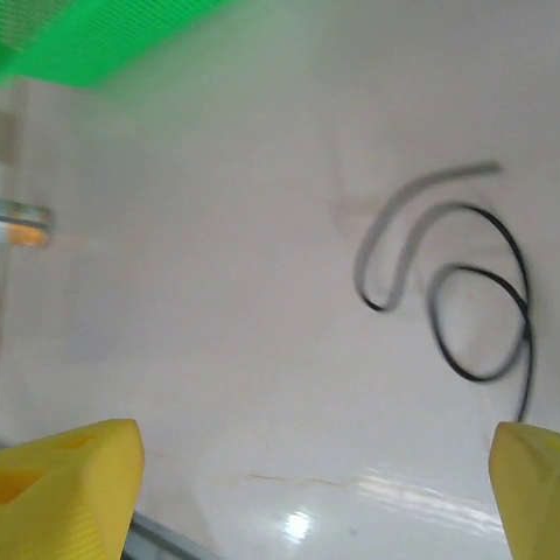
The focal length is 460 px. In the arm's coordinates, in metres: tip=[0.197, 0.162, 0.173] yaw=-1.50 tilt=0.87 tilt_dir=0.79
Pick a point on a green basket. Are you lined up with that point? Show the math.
Green basket: pixel (64, 41)
Spot straight below the gripper: (520, 389)
Offset right in the image ≈ -0.332 m
Offset up in the image ≈ 0.278 m
Image right, in the arm's axes = (cos(yaw), sin(yaw)) = (cos(-1.50), sin(-1.50)) = (0.071, -0.997)
Image up, in the arm's axes = (-sin(yaw), cos(yaw)) = (0.997, 0.071)
Move = offset right × image right + offset up × image up = -0.332 × (0.071, -0.997) + 0.278 × (0.997, 0.071) = (0.254, 0.351) m
Goal = tip + move = (0.197, 0.162) + (0.254, 0.351) = (0.451, 0.513) m
Length of the move = √(0.254² + 0.351²) = 0.433 m
Lined up (within 0.02 m)? 0.433 ≥ 0.02, so no
